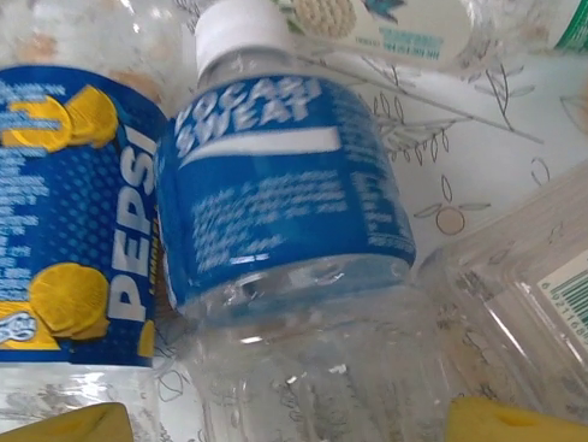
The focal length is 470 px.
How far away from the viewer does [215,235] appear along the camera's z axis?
99mm

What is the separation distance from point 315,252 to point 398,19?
3.44 inches

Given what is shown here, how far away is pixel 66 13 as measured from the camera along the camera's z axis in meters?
0.207

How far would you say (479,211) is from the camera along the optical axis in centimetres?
15.5

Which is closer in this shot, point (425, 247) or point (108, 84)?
point (108, 84)

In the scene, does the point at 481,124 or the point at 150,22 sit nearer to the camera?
the point at 481,124

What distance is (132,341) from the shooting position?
118 mm

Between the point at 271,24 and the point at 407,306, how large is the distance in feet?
0.302

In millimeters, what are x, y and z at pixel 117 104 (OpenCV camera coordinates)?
(-49, -32, 129)

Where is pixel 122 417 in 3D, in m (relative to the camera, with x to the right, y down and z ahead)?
(-0.033, 0.037, 0.087)

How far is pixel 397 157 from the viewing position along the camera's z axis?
0.165 meters

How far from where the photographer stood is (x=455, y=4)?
0.451 ft

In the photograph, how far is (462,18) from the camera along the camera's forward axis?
140 mm

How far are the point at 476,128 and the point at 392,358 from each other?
8.4 cm

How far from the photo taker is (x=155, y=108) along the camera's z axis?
0.142m

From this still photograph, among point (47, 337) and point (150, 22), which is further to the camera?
point (150, 22)

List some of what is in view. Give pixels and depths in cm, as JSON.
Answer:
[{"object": "Pepsi bottle", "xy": [51, 219], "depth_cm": 11.1}, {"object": "white-capped bottle", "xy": [279, 219], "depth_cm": 9.6}]

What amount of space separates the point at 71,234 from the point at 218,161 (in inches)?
1.64
